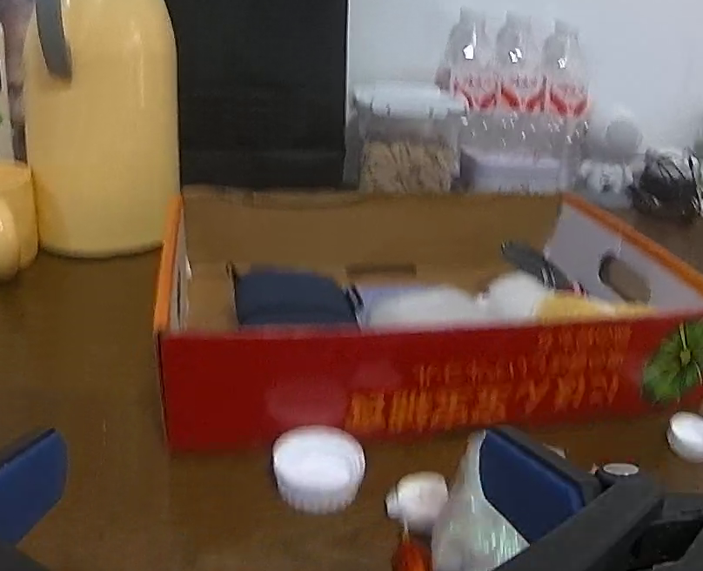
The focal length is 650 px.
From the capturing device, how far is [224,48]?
24.23 inches

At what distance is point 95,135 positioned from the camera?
0.489 meters

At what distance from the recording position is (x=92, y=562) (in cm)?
23.2

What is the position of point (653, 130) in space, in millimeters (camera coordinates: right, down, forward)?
(433, -214, 833)

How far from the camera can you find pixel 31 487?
0.113 meters

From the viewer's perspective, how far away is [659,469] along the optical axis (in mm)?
310

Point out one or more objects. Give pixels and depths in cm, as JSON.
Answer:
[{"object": "small jar", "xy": [316, 466], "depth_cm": 28.0}, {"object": "dark pouch", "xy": [292, 295], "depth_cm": 37.9}]

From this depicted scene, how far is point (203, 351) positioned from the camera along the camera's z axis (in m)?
0.275

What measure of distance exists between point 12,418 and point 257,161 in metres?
0.412

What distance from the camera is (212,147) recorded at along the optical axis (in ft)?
2.132

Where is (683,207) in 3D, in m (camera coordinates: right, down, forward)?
(0.443, -0.099, 0.778)

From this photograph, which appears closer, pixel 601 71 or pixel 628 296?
pixel 628 296

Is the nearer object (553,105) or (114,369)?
(114,369)

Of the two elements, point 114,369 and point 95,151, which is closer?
point 114,369

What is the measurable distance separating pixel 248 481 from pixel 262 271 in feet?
0.507

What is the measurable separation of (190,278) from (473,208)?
0.765ft

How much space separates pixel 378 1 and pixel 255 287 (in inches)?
19.01

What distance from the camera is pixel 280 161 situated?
2.178 feet
